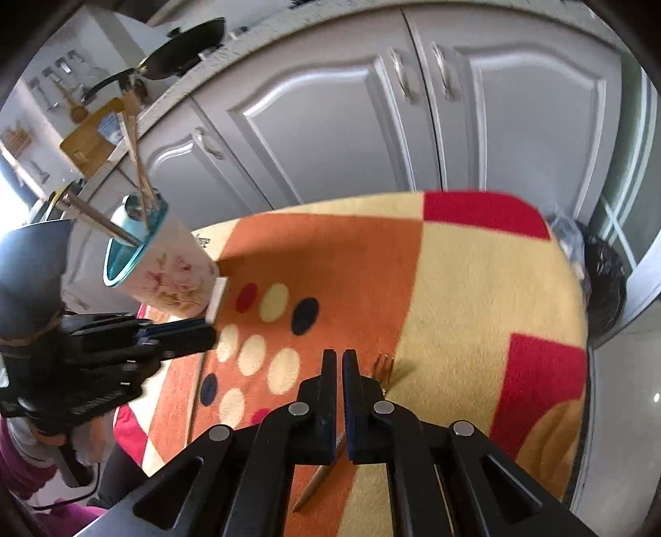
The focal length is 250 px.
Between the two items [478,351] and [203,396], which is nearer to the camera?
[478,351]

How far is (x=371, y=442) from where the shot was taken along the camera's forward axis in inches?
2.65

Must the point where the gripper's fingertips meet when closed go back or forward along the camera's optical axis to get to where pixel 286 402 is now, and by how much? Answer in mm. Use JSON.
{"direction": "forward", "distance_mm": 61}

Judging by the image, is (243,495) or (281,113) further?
(281,113)

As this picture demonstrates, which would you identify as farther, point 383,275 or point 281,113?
point 281,113

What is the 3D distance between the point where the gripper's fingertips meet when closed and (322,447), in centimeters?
6.4

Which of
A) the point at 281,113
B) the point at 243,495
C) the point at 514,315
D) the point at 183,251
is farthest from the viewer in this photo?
the point at 281,113

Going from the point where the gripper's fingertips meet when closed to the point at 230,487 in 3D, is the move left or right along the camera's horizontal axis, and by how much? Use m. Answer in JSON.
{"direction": "left", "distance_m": 0.030}

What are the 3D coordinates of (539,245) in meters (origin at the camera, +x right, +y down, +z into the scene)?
(0.184, -0.043, 0.169)

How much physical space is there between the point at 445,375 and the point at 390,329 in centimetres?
5.6

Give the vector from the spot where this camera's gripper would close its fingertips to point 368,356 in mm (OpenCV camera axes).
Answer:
(25, 11, 57)

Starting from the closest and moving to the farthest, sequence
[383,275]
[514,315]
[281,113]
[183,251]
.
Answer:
1. [514,315]
2. [383,275]
3. [183,251]
4. [281,113]

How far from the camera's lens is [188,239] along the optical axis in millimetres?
249

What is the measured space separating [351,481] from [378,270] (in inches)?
6.81

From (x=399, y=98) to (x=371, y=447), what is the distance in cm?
48.1

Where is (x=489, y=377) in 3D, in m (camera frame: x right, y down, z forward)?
(0.107, 0.058, 0.144)

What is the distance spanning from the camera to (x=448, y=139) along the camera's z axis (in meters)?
0.38

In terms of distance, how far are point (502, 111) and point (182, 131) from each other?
0.68 metres

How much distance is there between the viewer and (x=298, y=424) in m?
0.07

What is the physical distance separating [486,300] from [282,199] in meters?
0.58

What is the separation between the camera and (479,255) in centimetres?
19.0

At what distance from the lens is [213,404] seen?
0.21 meters

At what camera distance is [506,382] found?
0.14 metres

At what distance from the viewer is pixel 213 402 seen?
0.21m

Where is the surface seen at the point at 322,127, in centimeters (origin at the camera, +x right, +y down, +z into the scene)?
(-2.1, -32.4, 42.4)

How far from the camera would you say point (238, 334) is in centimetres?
24.5

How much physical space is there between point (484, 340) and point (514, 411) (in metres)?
0.06
